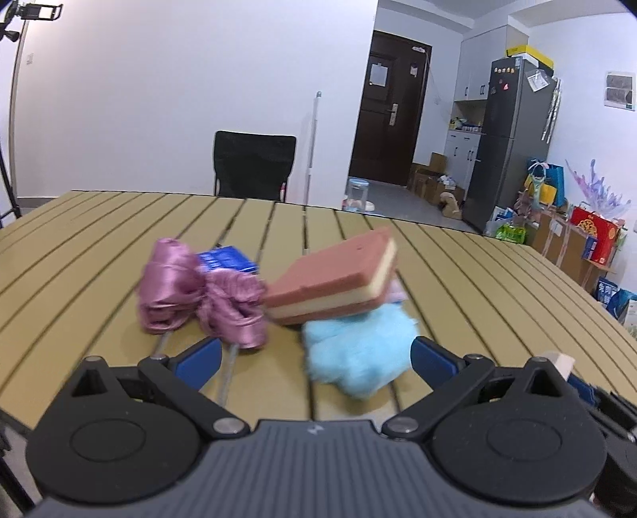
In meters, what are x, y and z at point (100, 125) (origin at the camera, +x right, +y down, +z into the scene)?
(-1.471, -0.958, 1.452)

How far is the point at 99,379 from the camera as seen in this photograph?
2.80 inches

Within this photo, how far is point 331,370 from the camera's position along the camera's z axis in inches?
7.60

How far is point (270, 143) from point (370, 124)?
3.02m

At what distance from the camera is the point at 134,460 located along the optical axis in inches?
1.61

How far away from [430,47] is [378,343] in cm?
459.4

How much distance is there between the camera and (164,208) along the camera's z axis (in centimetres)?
48.1

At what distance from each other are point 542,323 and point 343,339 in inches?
12.12

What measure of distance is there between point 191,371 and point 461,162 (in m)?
4.01

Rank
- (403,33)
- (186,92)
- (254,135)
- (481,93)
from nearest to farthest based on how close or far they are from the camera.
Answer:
1. (254,135)
2. (186,92)
3. (481,93)
4. (403,33)

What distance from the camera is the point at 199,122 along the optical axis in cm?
153.6

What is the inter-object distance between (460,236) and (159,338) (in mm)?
596

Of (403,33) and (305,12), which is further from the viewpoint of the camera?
(403,33)

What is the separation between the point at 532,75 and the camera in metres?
1.77

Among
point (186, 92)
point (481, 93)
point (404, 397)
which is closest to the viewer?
point (404, 397)

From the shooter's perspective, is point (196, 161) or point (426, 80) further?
point (426, 80)

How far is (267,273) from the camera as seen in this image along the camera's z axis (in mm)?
335

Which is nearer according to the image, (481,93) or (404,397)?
(404,397)

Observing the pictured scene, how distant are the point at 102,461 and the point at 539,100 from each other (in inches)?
127.53

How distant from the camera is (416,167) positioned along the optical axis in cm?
391.6

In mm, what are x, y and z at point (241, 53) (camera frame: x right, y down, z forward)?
(-439, -1235, 1366)

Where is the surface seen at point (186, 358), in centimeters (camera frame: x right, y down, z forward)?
(-5.0, 3.5, 10.3)

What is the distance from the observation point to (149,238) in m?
0.37
